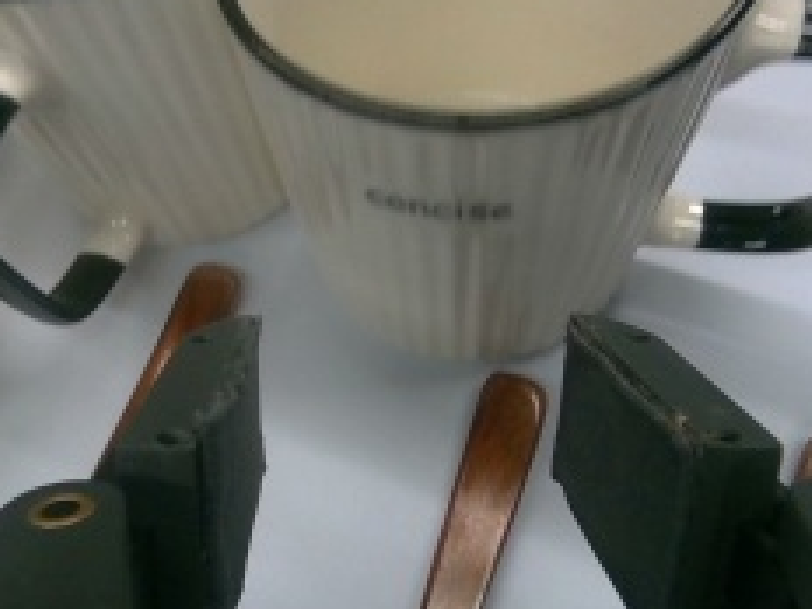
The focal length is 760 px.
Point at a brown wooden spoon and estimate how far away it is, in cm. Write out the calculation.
Pixel: (509, 404)
Edge pixels: (435, 551), (496, 568)
Apparent size = sqrt((496 - 435)^2 + (568 - 551)^2) = 63 px
Physical size ≈ 1.4 cm
Distance from the camera = focal length * physical size / apparent size = 760 * 1.4 / 63 = 16.9 cm
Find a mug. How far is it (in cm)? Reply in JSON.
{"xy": [495, 47], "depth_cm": 19.4}
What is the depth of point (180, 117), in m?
0.161
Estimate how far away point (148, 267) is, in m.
0.214
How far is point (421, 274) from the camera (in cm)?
14.6
